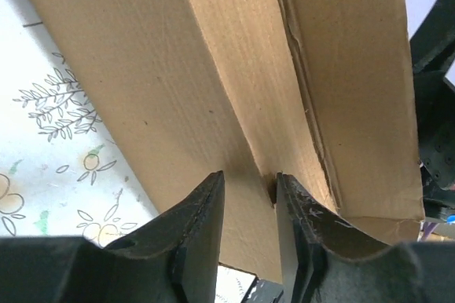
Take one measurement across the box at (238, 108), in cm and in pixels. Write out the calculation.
True span ≈ 15.2 cm
Edges: (104, 120), (412, 94)
Span in pixels = √((412 − 104)² + (120 − 94)²) = 309 px
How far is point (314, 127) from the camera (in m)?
0.18
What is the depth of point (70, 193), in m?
0.17
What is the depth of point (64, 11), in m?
0.14
